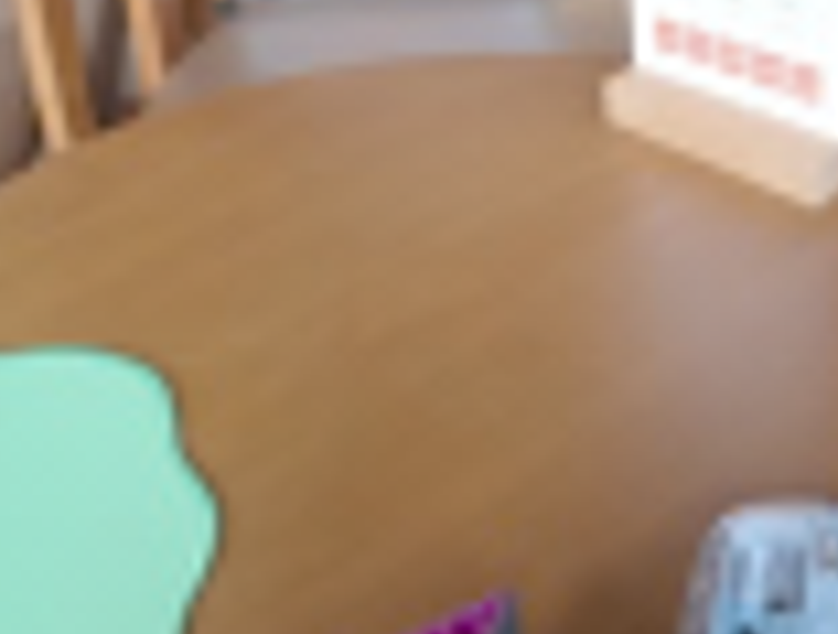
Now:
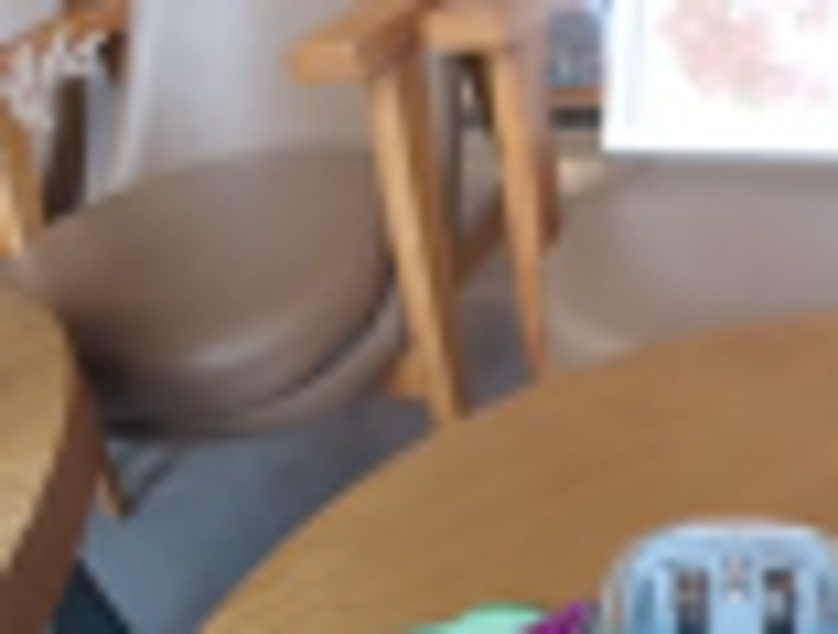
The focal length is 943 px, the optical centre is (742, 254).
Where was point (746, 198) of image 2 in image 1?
[350, 17]
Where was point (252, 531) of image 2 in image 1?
out of view
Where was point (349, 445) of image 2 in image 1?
hidden
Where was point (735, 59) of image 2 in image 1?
out of view
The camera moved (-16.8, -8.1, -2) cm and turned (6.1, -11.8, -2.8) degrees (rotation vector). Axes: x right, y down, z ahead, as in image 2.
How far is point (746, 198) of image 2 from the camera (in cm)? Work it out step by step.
In image 1: (350, 17)
Lens distortion: too large to triangulate
Estimated depth ≈ 81.4 cm
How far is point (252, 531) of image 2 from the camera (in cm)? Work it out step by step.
In image 1: out of view, so can't triangulate
Estimated depth ≈ 109.5 cm
